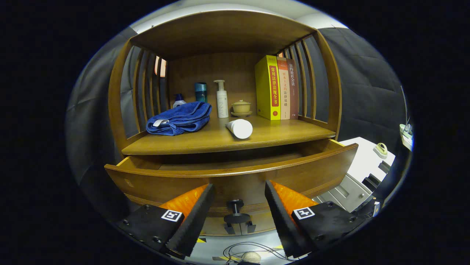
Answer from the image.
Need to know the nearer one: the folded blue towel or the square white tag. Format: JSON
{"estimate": "square white tag"}
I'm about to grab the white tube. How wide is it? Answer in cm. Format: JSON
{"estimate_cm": 4.6}
